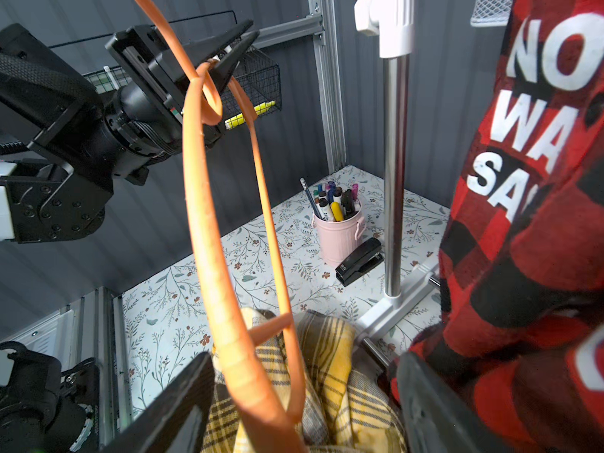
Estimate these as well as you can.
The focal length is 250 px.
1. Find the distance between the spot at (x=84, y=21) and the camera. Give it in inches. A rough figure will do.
Approximately 17 in.
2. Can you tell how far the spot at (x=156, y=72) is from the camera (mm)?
Estimated at 198 mm.
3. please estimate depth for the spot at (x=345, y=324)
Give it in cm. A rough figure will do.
About 32 cm.
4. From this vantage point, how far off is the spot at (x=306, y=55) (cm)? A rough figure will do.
Roughly 66 cm from the viewpoint.
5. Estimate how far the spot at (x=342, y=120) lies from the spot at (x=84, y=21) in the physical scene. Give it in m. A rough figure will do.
It comes to 0.59 m.
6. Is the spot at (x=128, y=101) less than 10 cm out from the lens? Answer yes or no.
no
